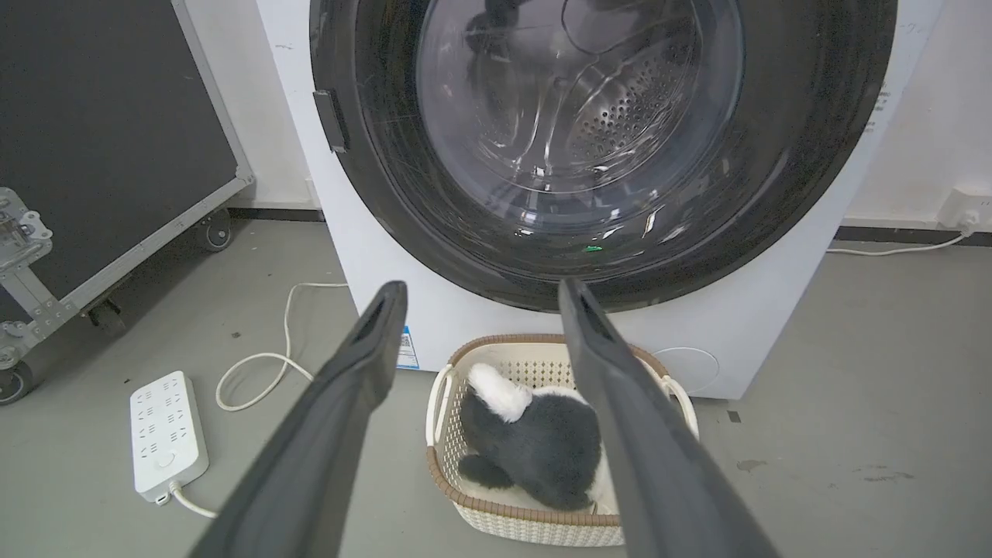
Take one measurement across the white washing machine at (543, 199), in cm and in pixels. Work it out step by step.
Real span ≈ 59.2 cm
Edges: (321, 199), (851, 199)
Span in the image = 851 − 321 = 530 px
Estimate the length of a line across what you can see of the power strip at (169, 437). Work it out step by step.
Real span ≈ 11.5 cm
Edges: (132, 445), (201, 431)
Span in the image = √((201 − 132)² + (445 − 431)²) = 70 px
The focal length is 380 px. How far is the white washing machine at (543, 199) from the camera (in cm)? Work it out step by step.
Distance from the camera = focal length × real span ÷ span in the image = 380 × 59.2 ÷ 530 = 42.4 cm
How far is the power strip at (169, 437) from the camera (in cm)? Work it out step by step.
Distance from the camera = focal length × real span ÷ span in the image = 380 × 11.5 ÷ 70 = 62.4 cm
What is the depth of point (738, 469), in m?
0.53
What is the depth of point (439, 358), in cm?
63.3
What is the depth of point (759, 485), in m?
0.51
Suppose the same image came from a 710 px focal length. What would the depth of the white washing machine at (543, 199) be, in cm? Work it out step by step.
Distance from the camera = focal length × real span ÷ span in the image = 710 × 59.2 ÷ 530 = 79.3 cm
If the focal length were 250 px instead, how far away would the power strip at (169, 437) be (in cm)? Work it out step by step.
Distance from the camera = focal length × real span ÷ span in the image = 250 × 11.5 ÷ 70 = 41.1 cm
